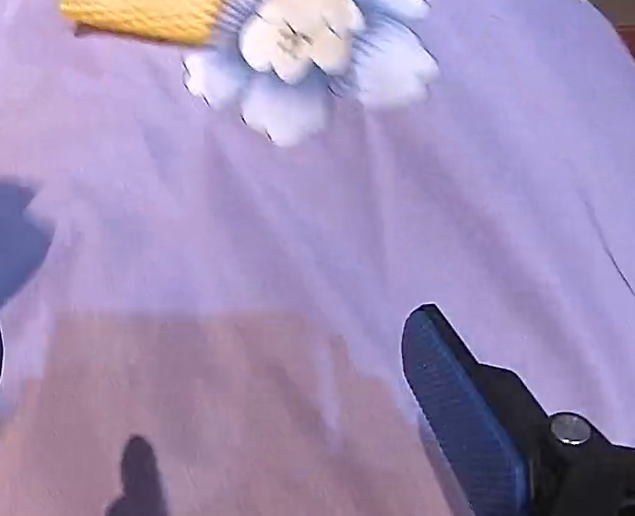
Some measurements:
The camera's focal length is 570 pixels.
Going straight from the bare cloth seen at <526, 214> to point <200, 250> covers 4.8 in.
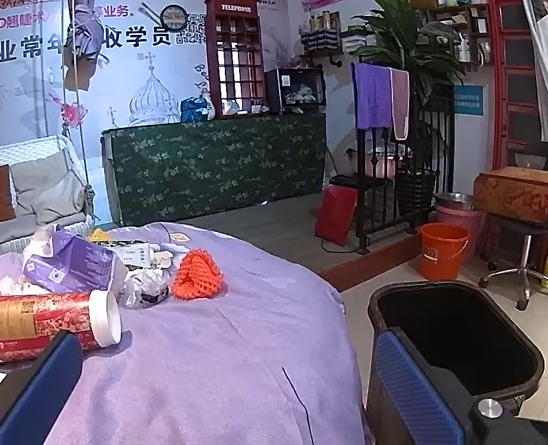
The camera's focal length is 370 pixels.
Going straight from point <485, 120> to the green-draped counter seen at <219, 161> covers 78.7 in.
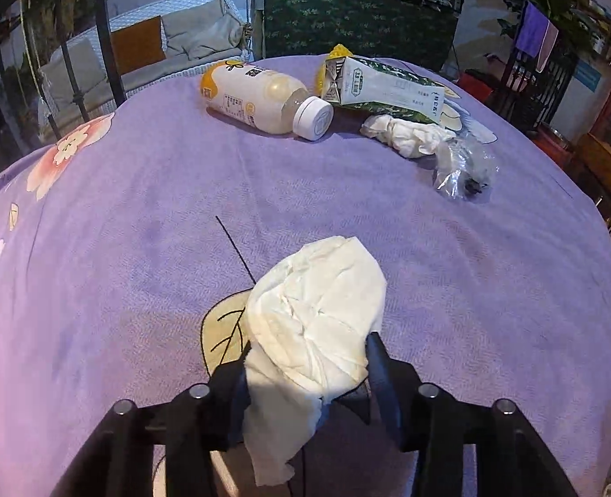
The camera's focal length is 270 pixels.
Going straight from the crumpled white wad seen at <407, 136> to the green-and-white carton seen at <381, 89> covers 1.9 in.
